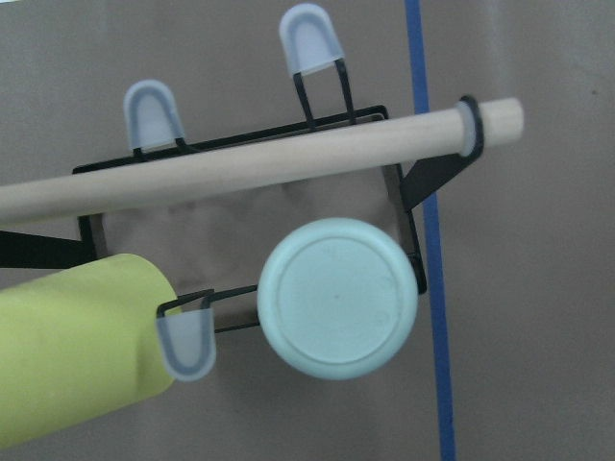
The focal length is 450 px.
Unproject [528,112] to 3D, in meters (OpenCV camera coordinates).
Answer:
(0.155, -0.084, 0.313)

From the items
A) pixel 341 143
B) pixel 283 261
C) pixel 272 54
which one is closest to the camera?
pixel 341 143

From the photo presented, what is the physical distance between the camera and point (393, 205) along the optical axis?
0.316m

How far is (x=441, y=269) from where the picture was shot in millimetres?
312

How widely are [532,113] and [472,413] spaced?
21.3 centimetres

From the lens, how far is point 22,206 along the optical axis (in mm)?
146

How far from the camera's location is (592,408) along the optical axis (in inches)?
11.76

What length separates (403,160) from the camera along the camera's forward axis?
0.473 feet

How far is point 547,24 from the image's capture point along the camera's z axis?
12.44 inches

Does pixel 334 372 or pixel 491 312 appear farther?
pixel 491 312

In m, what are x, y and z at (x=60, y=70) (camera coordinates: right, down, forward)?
(-0.192, -0.125, 0.344)

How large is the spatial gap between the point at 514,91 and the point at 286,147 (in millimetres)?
242

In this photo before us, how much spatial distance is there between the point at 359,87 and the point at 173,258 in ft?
0.604

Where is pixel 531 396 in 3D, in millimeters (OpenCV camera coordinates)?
(152, 111, 302)

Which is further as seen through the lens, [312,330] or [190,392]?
[190,392]

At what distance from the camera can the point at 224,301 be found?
0.319 meters

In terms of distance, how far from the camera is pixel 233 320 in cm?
31.7

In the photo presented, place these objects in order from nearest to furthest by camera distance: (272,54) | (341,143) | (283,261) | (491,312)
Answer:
(341,143), (283,261), (491,312), (272,54)

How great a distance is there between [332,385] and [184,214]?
6.39 inches

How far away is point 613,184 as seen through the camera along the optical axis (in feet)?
1.003

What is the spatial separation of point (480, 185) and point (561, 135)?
0.215 ft

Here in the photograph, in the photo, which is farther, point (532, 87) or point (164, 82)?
point (164, 82)

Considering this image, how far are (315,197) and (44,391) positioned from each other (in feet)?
0.670
